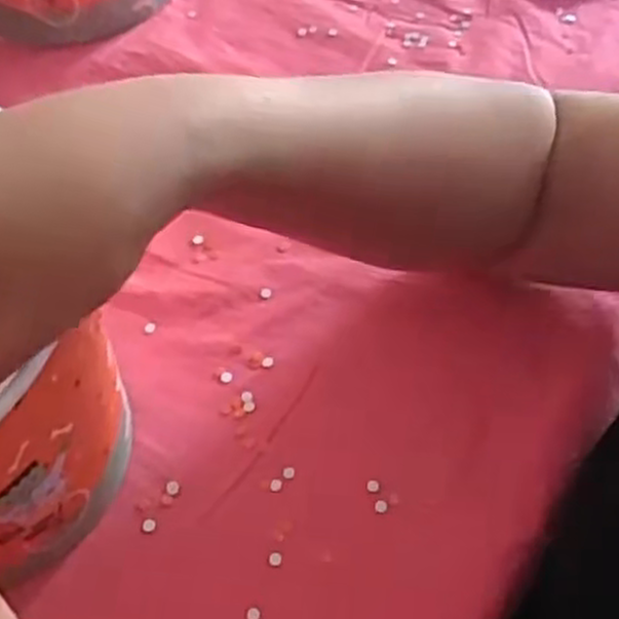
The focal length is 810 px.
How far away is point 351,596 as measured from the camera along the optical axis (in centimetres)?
32.9

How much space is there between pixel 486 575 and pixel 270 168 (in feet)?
0.618

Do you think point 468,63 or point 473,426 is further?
point 468,63

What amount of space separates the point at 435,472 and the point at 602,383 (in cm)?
9.1

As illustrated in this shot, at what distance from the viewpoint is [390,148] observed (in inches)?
11.65

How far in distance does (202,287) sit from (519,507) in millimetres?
185

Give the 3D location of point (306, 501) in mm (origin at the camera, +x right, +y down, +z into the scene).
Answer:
(-1, 83, 351)

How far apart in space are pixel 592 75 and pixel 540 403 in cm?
22.4

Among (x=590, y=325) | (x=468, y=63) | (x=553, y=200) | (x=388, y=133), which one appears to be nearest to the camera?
(x=388, y=133)

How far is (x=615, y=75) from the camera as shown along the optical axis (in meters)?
0.473

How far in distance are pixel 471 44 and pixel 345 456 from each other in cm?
28.2

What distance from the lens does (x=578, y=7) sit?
20.46 inches

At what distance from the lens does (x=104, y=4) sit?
0.511 m

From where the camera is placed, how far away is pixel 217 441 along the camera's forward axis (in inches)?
14.54

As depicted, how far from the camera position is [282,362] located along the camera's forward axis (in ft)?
1.276

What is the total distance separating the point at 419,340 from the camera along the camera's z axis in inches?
15.14

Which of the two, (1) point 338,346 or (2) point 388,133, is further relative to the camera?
(1) point 338,346

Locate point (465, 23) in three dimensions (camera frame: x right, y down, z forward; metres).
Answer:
(0.102, -0.186, 0.521)

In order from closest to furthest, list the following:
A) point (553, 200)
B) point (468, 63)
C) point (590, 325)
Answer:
point (553, 200), point (590, 325), point (468, 63)

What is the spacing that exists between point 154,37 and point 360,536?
0.339 m

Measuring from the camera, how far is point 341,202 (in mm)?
291

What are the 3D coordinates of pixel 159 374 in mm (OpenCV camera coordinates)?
(-71, 31, 391)

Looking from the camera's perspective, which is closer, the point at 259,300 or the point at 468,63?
the point at 259,300
